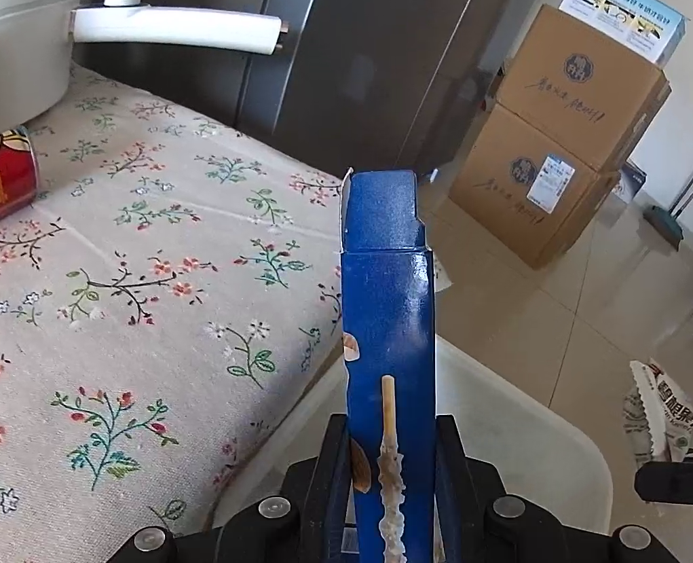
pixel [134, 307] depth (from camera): 186 mm
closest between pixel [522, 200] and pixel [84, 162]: pixel [84, 162]
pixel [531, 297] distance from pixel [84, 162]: 927 mm
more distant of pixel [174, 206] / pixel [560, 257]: pixel [560, 257]
